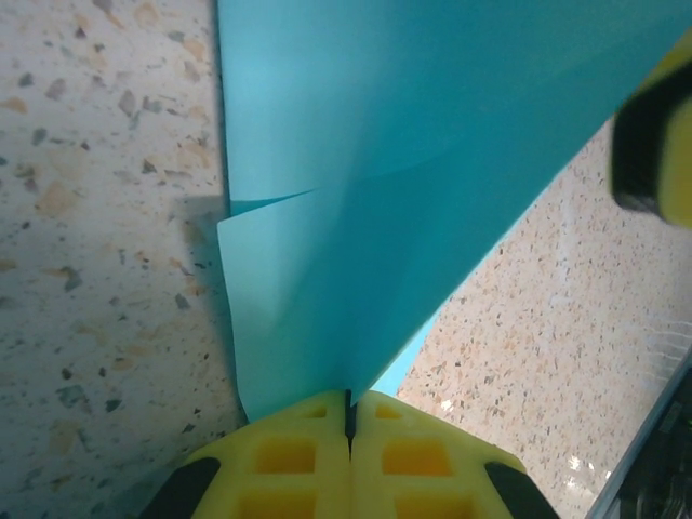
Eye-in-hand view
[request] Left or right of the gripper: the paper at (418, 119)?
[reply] right
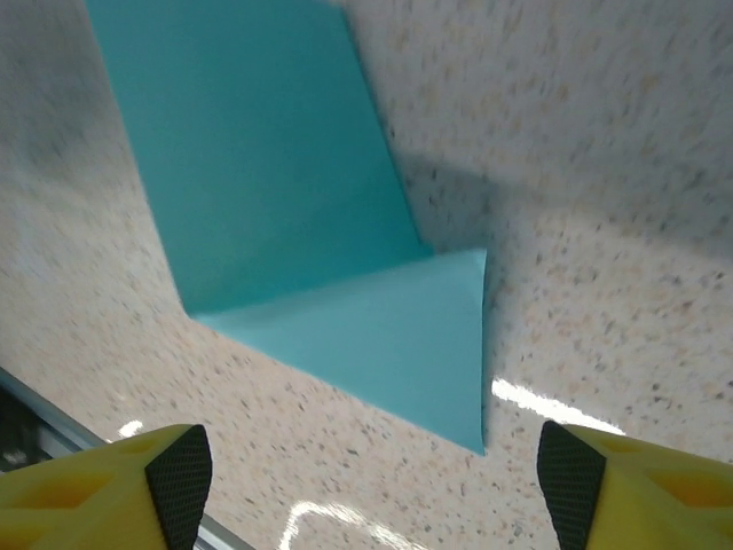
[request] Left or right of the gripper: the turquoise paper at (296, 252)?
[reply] left
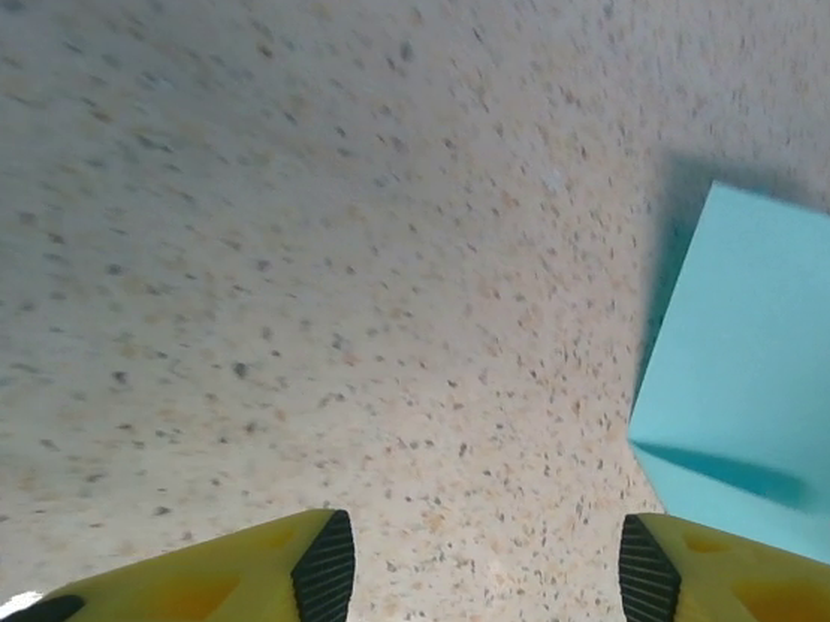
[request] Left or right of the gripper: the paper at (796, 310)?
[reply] right
